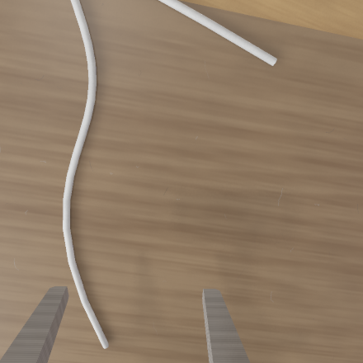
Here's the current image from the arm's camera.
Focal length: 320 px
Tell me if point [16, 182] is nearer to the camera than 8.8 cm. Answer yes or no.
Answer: no
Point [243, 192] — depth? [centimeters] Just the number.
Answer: 22.9
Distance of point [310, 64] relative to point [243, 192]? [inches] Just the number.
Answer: 3.6
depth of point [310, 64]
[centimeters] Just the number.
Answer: 21.2
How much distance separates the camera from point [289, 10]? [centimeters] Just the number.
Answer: 20.3
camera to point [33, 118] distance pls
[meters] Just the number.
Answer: 0.200
